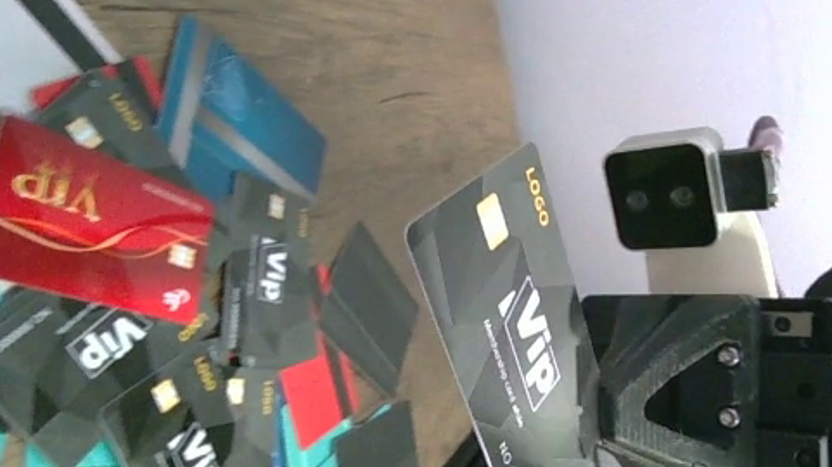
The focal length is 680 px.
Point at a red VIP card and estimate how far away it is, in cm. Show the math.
Pixel: (71, 223)
Opposite edges: (76, 298), (112, 159)
Apparent span = sqrt((112 - 76)**2 + (298 - 159)**2) = 144 px
Real span ~ 5.3 cm
Depth = focal length * real span / apparent span = 680 * 5.3 / 144 = 25.0 cm
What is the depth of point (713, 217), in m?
0.253
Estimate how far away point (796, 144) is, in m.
0.629
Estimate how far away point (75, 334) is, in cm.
23.4
